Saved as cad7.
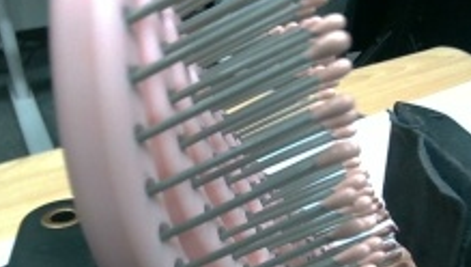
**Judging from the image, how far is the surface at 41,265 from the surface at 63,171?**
11.7 inches

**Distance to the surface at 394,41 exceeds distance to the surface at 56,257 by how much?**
53.4 inches

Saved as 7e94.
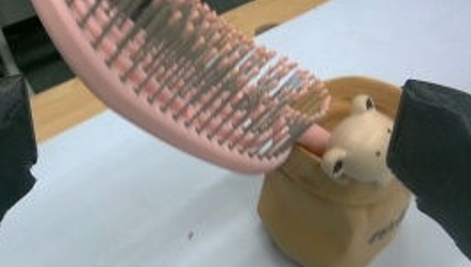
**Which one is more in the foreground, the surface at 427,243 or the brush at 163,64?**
the brush at 163,64

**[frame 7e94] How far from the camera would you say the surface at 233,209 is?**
9.9 inches

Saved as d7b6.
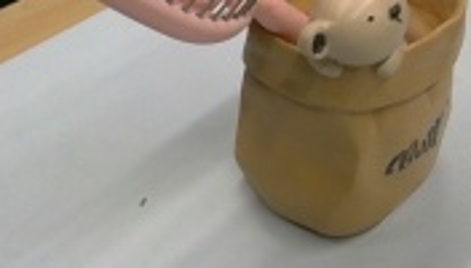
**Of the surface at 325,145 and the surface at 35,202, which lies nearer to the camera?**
the surface at 325,145

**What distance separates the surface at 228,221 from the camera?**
9.3 inches

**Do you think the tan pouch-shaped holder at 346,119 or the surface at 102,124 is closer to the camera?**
the tan pouch-shaped holder at 346,119

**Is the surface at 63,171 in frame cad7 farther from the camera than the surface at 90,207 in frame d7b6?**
yes

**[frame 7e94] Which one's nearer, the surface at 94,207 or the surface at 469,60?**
the surface at 94,207

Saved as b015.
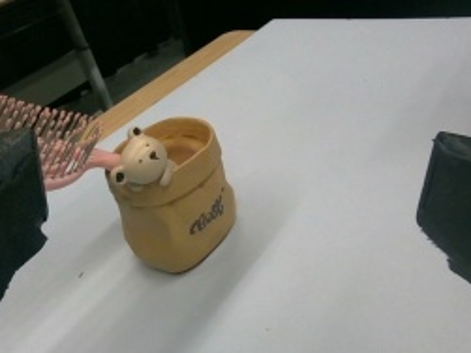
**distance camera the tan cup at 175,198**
9.7 inches

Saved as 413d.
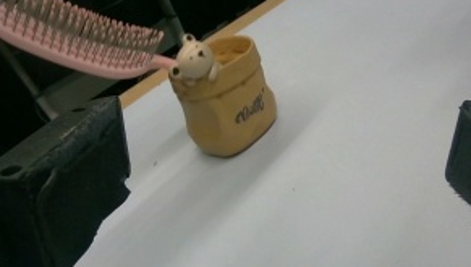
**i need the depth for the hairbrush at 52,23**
8.8 inches

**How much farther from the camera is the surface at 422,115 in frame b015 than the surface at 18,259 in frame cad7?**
11.8 inches

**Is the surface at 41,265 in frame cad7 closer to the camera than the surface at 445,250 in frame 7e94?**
yes

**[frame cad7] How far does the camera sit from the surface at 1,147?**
56.3 inches

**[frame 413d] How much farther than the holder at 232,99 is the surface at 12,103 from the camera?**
48.4 inches

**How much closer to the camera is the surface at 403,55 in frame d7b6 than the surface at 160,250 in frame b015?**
3.4 inches

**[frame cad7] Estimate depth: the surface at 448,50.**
22.9 inches

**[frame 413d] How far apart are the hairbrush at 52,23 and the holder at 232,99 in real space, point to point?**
5.1 inches

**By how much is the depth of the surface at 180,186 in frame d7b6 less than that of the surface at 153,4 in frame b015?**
84.1 inches

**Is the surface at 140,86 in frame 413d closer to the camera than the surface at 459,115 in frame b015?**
no

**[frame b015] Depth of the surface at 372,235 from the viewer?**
10.9 inches

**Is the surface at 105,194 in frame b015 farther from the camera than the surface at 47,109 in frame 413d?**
no

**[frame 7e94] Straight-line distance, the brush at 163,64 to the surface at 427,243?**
8.0 inches

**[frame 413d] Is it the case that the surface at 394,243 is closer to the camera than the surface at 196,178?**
yes

